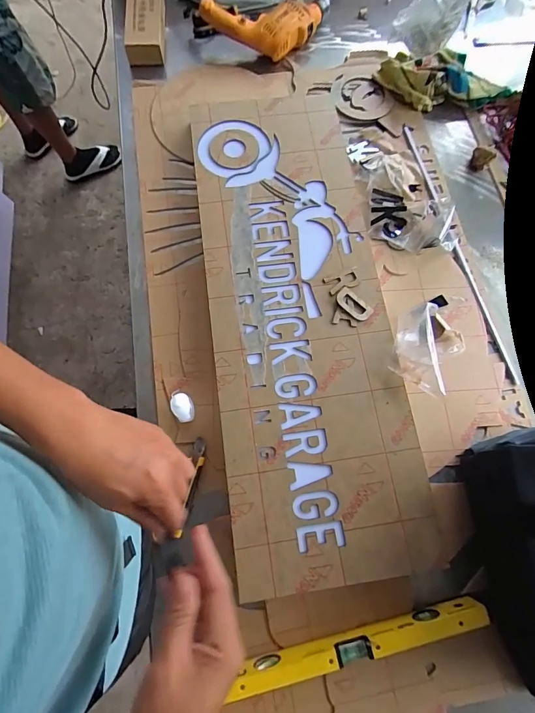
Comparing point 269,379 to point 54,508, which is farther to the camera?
point 269,379

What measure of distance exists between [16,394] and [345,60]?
104.8 cm

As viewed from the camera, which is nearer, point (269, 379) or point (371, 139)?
point (269, 379)

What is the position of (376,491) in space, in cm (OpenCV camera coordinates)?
(16.4, 20.4, 57.8)

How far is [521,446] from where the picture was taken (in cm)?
50.8

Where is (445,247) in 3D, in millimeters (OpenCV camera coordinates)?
(341, -209, 734)

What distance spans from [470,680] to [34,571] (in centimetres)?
61.9

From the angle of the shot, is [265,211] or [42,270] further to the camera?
[42,270]

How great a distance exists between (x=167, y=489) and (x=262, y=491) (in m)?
0.27

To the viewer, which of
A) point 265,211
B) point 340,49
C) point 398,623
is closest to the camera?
point 398,623

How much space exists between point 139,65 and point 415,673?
4.286ft

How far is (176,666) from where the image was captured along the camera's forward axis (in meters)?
0.28

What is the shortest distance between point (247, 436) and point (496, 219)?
0.71m

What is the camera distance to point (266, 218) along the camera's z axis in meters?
0.72

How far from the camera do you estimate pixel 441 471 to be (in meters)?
0.63

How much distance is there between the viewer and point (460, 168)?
833 mm

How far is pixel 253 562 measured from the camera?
543 mm

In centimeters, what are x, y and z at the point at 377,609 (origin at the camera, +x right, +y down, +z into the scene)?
(16.3, 37.6, 56.7)

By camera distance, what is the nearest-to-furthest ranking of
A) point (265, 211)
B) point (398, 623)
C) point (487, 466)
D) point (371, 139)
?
point (398, 623), point (487, 466), point (265, 211), point (371, 139)

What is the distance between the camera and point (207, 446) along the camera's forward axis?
0.63 m

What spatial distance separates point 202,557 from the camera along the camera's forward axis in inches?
13.24

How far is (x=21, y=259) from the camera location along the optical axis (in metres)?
1.55

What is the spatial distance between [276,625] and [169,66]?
118.7cm
